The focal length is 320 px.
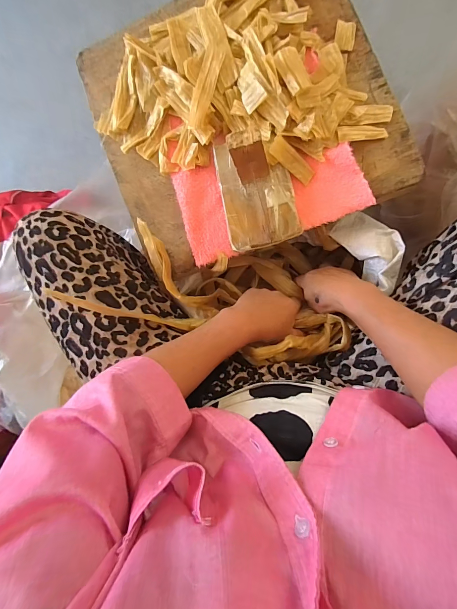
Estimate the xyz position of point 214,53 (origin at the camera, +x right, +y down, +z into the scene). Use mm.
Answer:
(-17, -308, 393)

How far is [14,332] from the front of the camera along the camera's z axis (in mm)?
550

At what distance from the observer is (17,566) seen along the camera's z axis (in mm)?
170

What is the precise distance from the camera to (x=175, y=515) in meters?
0.204

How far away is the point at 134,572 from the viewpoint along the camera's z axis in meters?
0.167

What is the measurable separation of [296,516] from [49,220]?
0.409m

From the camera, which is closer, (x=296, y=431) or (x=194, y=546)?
(x=194, y=546)

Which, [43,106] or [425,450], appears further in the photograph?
[43,106]

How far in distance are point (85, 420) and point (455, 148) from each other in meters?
0.642

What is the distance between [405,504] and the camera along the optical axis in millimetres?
191

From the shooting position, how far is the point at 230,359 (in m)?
0.434

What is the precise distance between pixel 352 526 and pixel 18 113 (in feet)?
4.038

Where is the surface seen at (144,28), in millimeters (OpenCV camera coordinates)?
(-121, -399, 462)

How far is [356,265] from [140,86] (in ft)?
1.309

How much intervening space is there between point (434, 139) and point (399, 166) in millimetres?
258

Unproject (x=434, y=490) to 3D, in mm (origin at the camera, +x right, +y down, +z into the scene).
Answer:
(125, 113, 193)

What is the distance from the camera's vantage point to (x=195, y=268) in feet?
1.450

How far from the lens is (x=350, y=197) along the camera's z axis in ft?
1.305

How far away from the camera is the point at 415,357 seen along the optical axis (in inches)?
11.50

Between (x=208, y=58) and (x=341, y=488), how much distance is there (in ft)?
1.555

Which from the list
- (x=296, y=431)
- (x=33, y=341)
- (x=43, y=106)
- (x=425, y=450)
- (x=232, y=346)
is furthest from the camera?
(x=43, y=106)

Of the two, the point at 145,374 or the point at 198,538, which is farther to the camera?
the point at 145,374

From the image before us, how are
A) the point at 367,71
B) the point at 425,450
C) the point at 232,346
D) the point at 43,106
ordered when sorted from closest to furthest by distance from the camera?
the point at 425,450 → the point at 232,346 → the point at 367,71 → the point at 43,106
